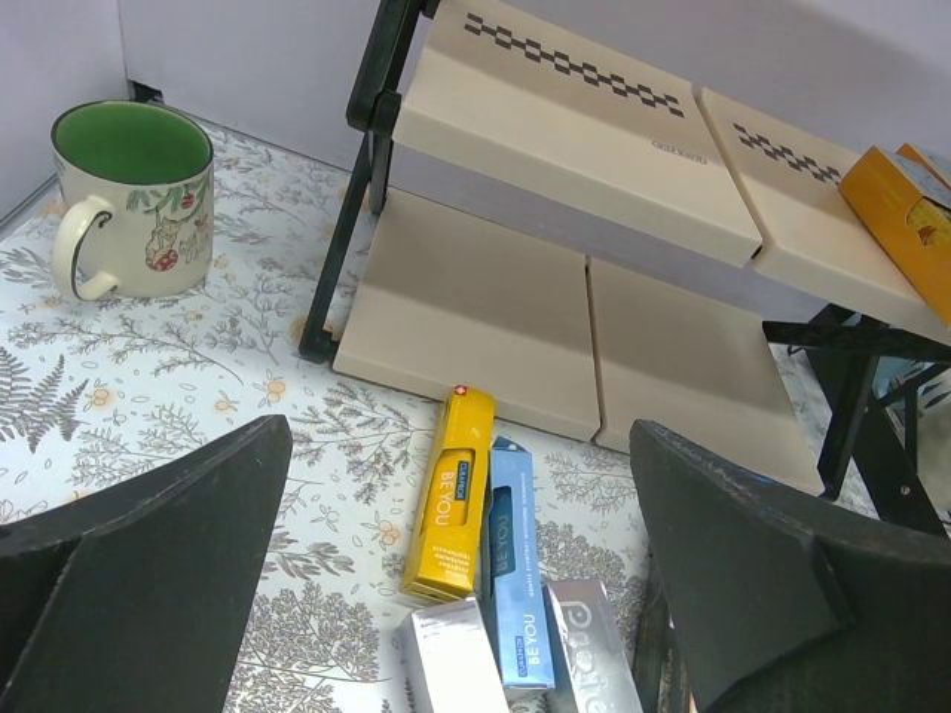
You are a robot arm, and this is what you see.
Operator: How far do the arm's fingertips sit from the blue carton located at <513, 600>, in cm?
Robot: The separation between the fingertips and the blue carton located at <513, 600> measures 25.1 cm.
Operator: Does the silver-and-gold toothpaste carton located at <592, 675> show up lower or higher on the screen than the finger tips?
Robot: In the image, the silver-and-gold toothpaste carton located at <592, 675> appears lower than the finger tips.
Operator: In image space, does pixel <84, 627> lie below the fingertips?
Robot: Yes.
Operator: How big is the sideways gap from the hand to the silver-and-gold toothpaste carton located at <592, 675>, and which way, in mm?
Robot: The horizontal offset in the image from the tool tip to the silver-and-gold toothpaste carton located at <592, 675> is 79 mm to the right.
